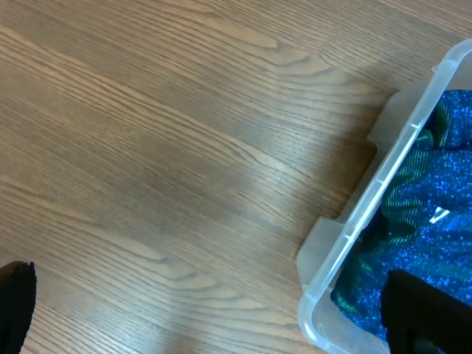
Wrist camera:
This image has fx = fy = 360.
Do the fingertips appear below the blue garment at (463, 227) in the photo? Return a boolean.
True

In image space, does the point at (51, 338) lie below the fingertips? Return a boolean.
True

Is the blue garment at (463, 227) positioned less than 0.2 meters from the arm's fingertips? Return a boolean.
False

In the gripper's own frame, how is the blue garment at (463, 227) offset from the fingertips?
Right 0.207 meters, down 0.105 meters, forward 0.161 meters

